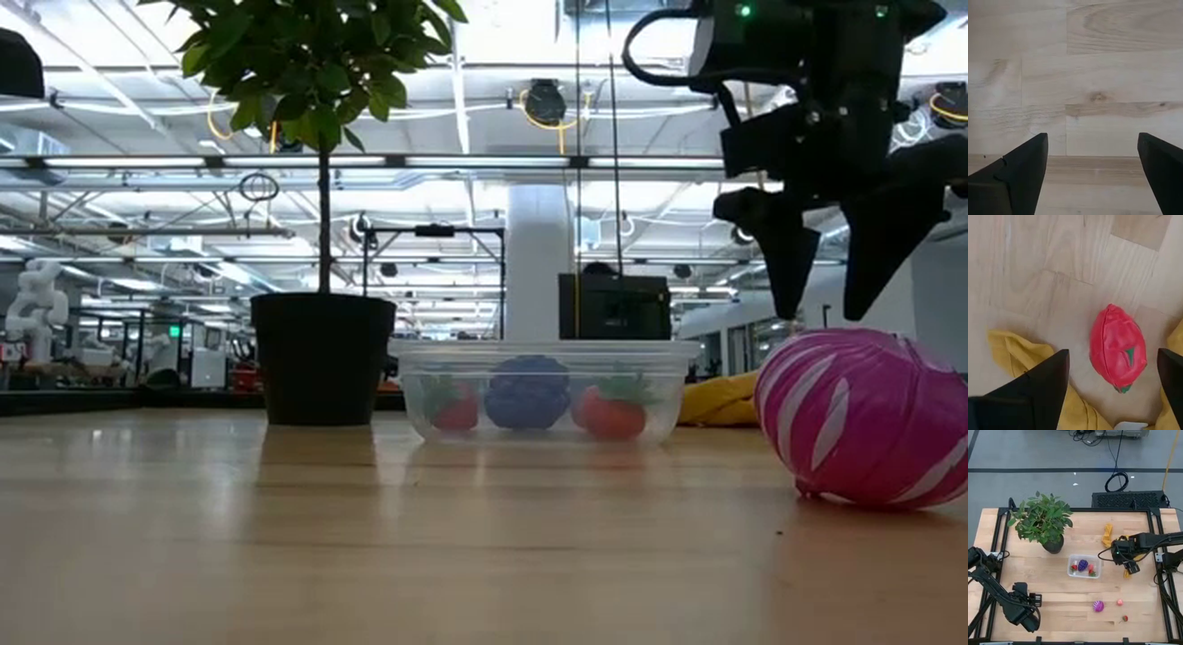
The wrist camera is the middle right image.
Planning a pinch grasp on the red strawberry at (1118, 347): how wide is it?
2.2 inches

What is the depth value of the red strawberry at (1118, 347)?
5.7 inches

